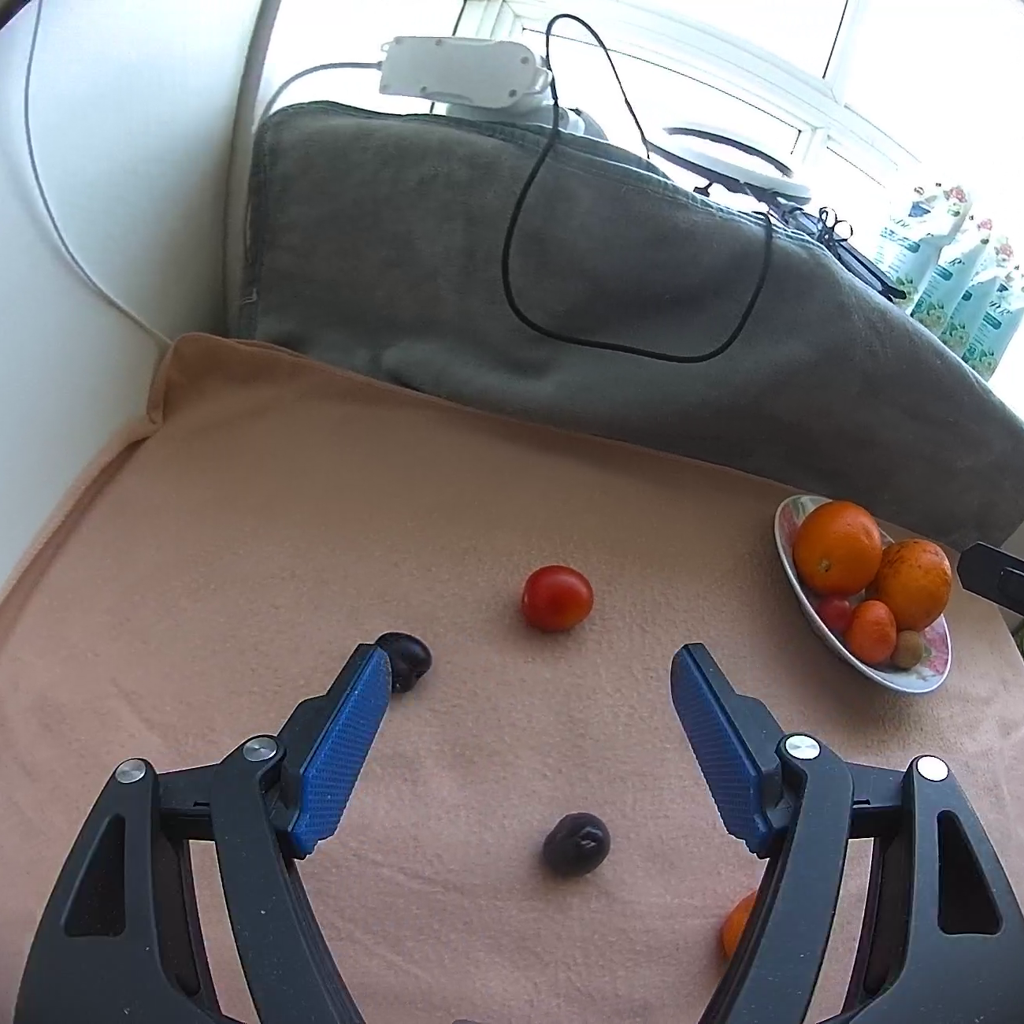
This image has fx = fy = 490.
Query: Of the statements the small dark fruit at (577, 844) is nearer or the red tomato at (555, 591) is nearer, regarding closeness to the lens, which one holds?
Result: The small dark fruit is nearer
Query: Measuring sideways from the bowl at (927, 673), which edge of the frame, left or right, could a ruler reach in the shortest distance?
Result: Right
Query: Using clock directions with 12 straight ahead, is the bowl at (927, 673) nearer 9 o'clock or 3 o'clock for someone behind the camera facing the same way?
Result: 3 o'clock
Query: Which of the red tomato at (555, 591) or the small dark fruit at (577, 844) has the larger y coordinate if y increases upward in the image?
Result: The red tomato
